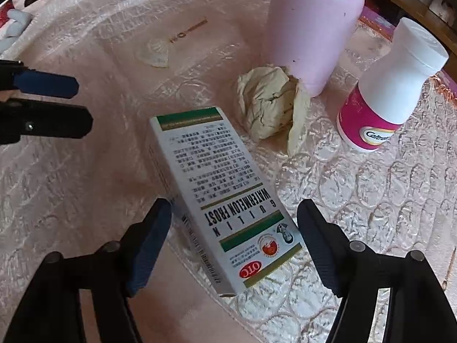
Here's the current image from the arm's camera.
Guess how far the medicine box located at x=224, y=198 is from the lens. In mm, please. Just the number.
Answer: 112
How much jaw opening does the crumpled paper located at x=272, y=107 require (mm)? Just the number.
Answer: 49
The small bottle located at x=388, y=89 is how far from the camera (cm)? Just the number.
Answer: 11.6
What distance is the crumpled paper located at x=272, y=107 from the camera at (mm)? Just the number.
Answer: 139
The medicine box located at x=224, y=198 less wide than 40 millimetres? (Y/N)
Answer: N
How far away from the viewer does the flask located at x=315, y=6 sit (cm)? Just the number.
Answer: 11.5
